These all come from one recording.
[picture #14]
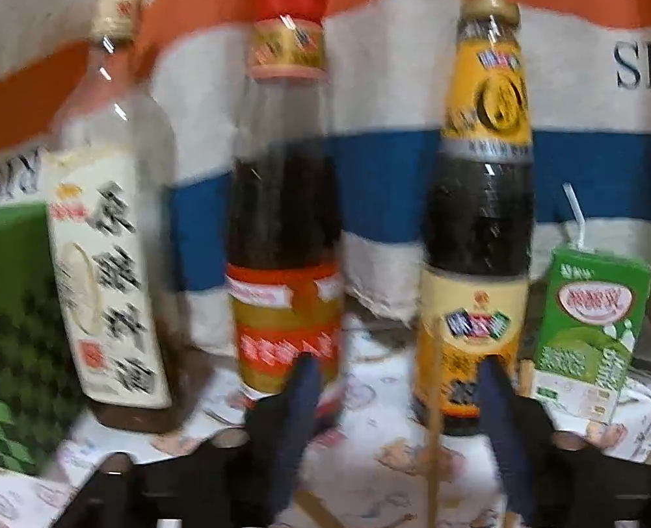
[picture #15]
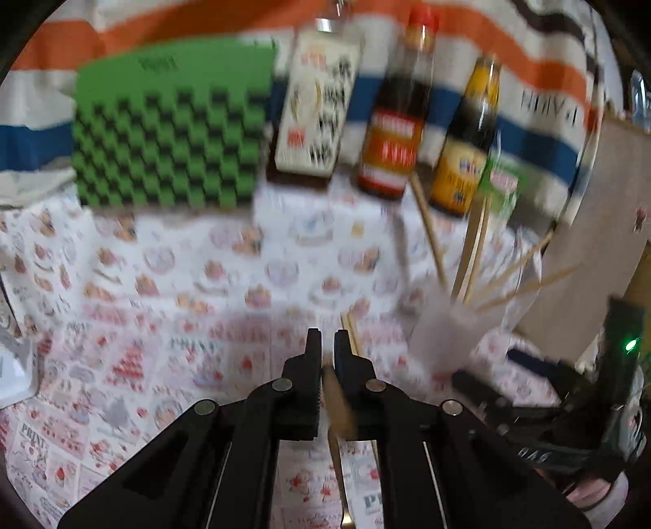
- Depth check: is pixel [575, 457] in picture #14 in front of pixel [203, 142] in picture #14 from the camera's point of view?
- yes
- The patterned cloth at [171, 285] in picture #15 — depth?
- Around 9 inches.
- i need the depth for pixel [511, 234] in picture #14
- The depth is 7 inches.
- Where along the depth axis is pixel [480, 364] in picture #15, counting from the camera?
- Looks like 11 inches.
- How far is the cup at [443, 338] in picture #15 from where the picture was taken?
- It's about 9 inches away.
